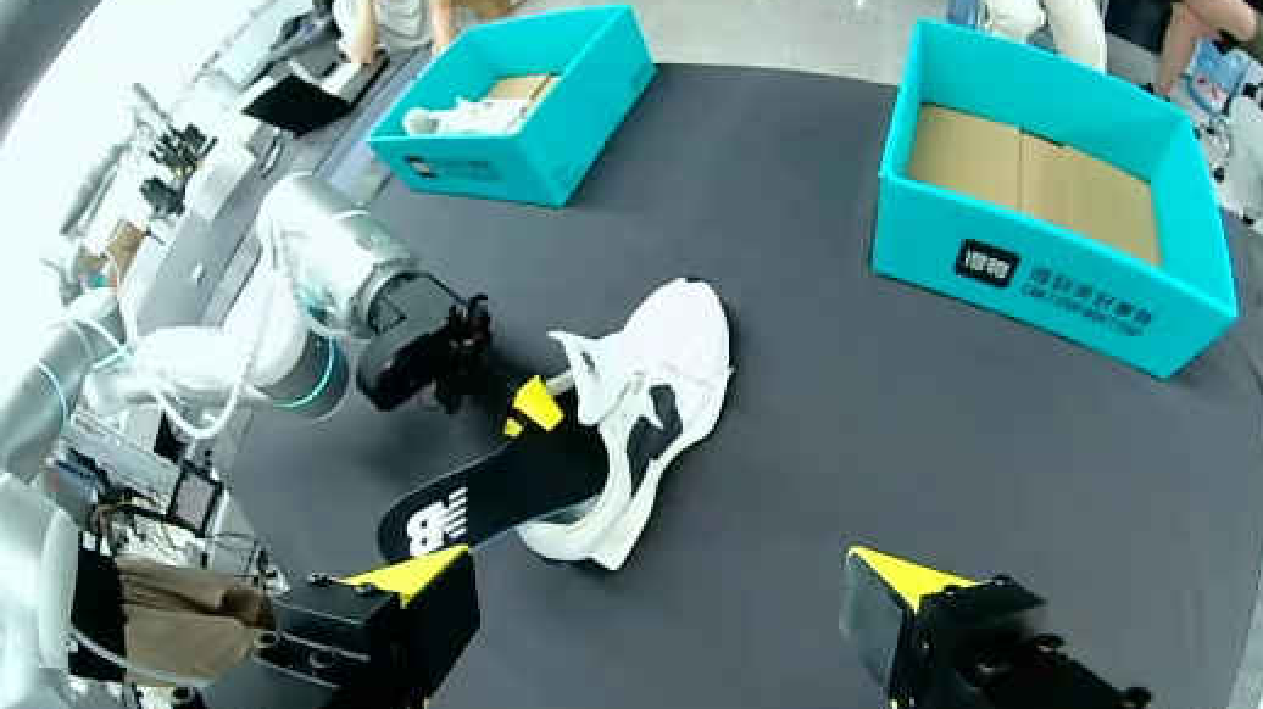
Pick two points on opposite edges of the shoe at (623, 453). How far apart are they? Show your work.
Actual size ≈ 26.2 cm
Edge pixels: (602, 566), (654, 293)
Apparent size = sqrt((654 - 602)^2 + (566 - 293)^2) = 278 px
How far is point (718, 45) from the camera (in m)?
1.982
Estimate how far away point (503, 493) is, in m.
0.350
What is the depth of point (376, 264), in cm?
37.9
